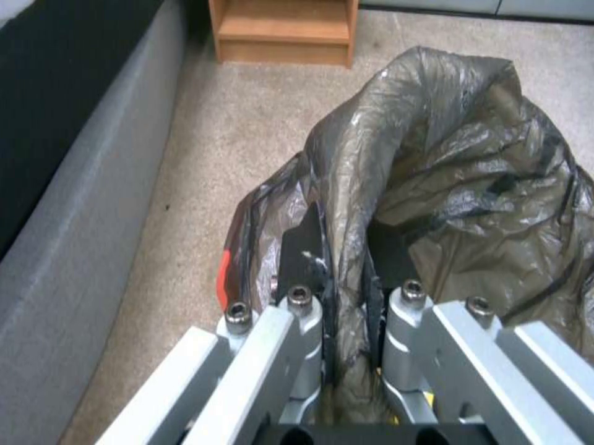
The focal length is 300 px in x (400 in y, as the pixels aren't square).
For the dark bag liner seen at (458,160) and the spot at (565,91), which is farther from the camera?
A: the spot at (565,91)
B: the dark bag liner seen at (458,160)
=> A
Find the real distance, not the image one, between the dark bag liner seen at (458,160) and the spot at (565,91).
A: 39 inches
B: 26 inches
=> A
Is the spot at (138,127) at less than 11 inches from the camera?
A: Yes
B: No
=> B
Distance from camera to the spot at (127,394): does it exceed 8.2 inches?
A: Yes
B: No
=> A
